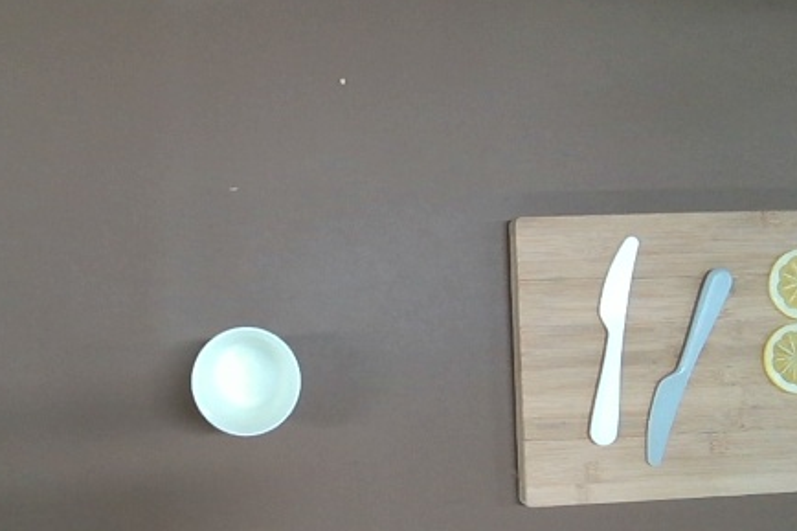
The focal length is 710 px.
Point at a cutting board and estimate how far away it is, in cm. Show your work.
Position in the image: (704, 355)
Opposite edges: (698, 214), (703, 497)
Size in the image = √((703 − 698)² + (497 − 214)²) = 283 px
True size ≈ 23.6 cm
Distance = focal length × true size / size in the image = 710 × 23.6 / 283 = 59.2 cm
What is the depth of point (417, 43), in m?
0.589
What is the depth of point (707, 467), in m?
0.588
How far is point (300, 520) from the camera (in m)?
0.579
